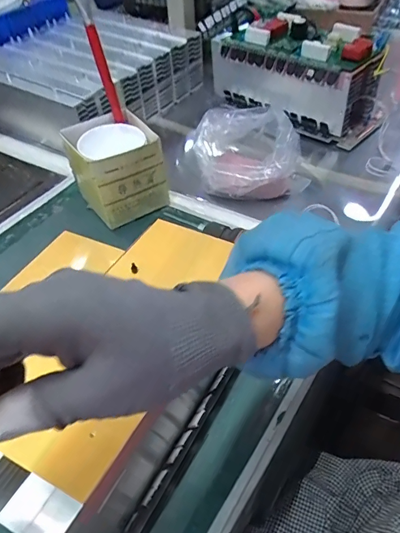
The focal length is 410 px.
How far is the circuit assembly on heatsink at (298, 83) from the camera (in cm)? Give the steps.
Endpoints: (213, 80), (378, 88)
Real size: about 29.8 cm
Size in the image = sqrt((378 - 213)^2 + (88 - 80)^2) = 165 px
Distance from the camera = focal length * real size / size in the image = 410 * 29.8 / 165 = 74.0 cm
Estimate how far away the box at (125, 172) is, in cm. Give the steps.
Endpoints: (103, 115), (138, 219)
Real size: about 16.3 cm
Size in the image = sqrt((138 - 103)^2 + (219 - 115)^2) = 110 px
Distance from the camera = focal length * real size / size in the image = 410 * 16.3 / 110 = 60.8 cm
